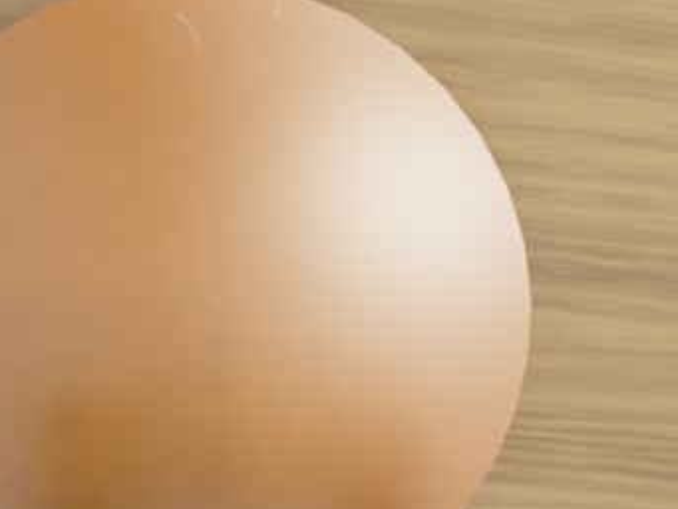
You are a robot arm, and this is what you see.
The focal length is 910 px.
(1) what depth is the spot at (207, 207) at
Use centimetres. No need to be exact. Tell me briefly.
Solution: It's 12 cm away.
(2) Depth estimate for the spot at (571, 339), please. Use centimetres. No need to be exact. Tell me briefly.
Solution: About 14 cm from the camera.
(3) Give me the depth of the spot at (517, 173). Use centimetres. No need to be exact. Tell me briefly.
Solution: Roughly 13 cm from the viewpoint.
